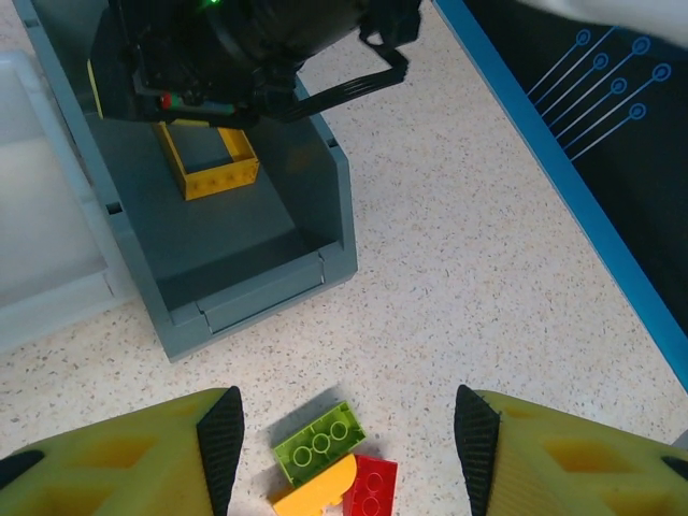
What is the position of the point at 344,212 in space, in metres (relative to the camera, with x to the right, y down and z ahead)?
(0.000, -0.033, 0.304)

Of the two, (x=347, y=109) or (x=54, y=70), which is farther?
(x=347, y=109)

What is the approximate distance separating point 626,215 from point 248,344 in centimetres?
47.6

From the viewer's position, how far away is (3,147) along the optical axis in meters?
0.334

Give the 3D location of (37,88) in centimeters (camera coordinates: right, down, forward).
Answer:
(-21.7, -11.9, 29.2)

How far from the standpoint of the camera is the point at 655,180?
472mm

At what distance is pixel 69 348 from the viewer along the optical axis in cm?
29.6

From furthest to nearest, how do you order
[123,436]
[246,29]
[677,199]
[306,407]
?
[677,199] → [306,407] → [246,29] → [123,436]

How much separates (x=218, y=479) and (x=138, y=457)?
16mm

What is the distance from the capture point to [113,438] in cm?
6.9

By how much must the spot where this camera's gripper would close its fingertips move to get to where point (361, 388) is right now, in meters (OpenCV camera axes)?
(0.014, 0.075, 0.255)

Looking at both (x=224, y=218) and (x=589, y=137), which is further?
(x=589, y=137)

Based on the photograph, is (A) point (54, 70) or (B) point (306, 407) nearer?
(A) point (54, 70)

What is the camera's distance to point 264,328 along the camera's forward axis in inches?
13.48

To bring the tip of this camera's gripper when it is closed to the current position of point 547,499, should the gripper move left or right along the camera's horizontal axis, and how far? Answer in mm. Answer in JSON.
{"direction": "right", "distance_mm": 25}

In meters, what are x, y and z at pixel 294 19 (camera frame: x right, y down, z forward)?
(-0.021, -0.098, 0.171)

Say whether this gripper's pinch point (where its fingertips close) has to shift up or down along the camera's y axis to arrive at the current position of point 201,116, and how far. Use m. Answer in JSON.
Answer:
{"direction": "up", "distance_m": 0.113}

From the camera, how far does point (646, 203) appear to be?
487mm

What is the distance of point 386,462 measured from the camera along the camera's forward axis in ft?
1.007

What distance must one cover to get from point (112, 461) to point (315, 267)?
24.7 cm

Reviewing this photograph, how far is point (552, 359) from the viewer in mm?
414

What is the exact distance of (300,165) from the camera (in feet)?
1.075

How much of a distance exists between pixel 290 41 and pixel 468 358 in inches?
12.25

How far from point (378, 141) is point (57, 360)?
1.152 feet

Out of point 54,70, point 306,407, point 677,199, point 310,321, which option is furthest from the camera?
point 677,199

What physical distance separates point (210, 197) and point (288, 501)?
0.249 m

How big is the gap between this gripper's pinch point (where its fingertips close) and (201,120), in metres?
0.200
